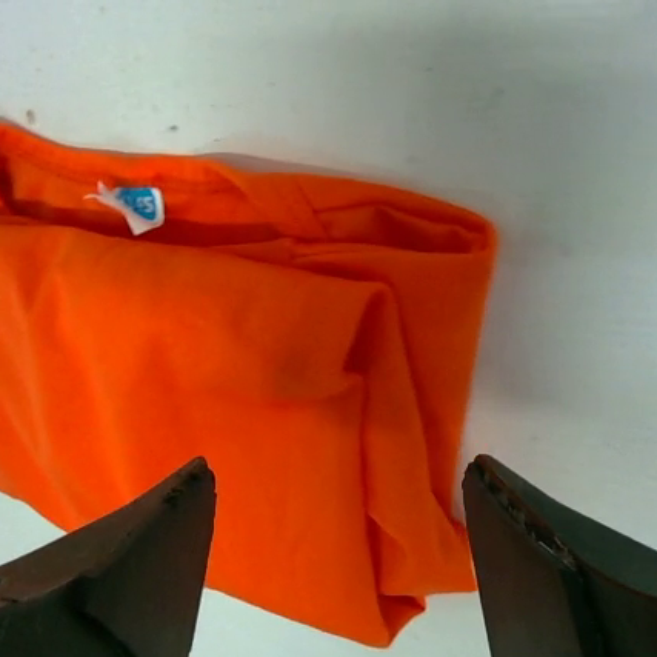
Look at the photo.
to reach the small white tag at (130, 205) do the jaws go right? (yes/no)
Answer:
no
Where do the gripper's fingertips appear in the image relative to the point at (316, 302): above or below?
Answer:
below
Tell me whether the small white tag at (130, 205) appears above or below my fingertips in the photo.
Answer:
above
